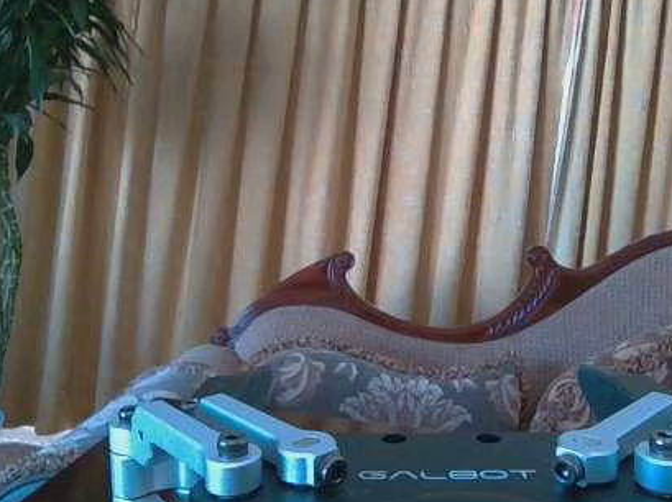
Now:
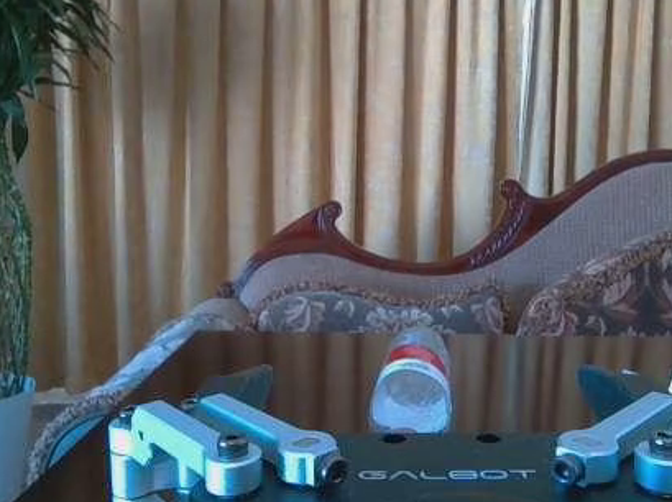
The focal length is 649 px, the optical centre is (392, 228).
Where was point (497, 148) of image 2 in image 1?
[528, 212]
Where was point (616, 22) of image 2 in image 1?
[662, 90]
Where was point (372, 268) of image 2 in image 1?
[380, 328]
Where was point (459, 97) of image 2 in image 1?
[490, 154]
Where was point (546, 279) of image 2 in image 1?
[571, 360]
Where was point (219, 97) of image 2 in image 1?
[239, 132]
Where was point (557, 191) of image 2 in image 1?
[588, 263]
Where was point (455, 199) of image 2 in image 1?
[479, 262]
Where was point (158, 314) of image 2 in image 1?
[145, 356]
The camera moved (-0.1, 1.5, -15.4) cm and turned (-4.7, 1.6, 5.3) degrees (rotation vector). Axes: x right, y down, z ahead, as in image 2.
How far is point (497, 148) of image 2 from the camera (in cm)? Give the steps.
Match in image 1: (528, 212)
Lens distortion: small
Corrected for the turn = (528, 212) rotated by (4.7, -1.6, -5.3) degrees = (505, 147)
Shift in x = 505 − 497 = 8 px, too small to triangulate
Estimated depth ≈ 251.1 cm
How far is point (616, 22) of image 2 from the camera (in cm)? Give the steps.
Match in image 1: (662, 90)
Lens distortion: small
Corrected for the turn = (662, 90) rotated by (4.7, -1.6, -5.3) degrees = (630, 11)
Shift in x = 630 − 616 = 14 px
Pixels from centre = 630 − 392 = 238 px
Depth = (focal length × move right − pixels from centre × move ahead) / shift = (649 × (-0.1) − 238 × (-15.4)) / 14 = (-64.9 − (-3665.2)) / 14 = 3600.3 / 14 = 257.2 cm
